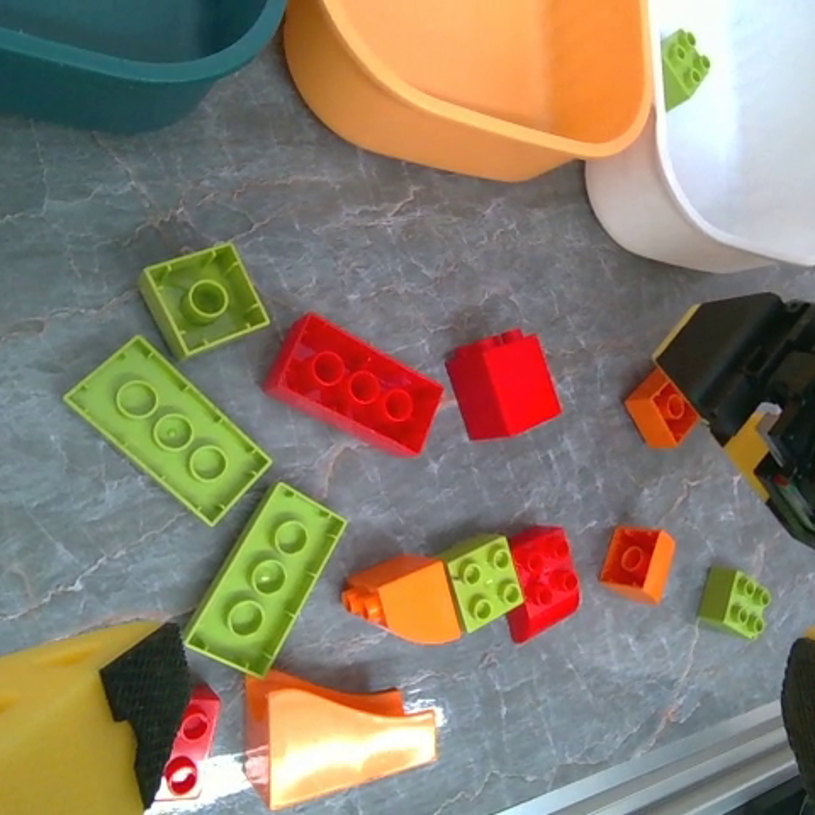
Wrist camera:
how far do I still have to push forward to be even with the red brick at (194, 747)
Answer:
Looking down the gripper's axis, the fingertips are behind the red brick at (194, 747) by 7.6 cm.
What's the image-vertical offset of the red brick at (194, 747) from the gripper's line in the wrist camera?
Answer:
Aligning the fingers with the red brick at (194, 747), as seen in the wrist camera, takes a vertical move of 12.2 cm down.
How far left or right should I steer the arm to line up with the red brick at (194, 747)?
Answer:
The lateral move that lines the hand up with the red brick at (194, 747) is 9.5 cm to the left.
